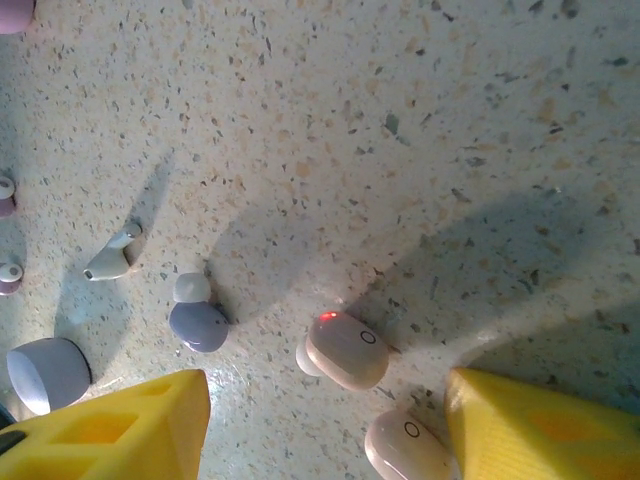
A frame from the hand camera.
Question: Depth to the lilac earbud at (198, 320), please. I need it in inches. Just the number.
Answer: 5.0

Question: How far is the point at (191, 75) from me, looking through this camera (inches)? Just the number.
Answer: 4.5

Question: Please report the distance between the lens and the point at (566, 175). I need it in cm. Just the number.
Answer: 6.8

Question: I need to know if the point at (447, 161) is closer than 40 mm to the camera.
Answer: Nope

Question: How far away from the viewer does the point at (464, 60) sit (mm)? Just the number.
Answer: 73

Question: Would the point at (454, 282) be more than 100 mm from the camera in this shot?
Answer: Nope

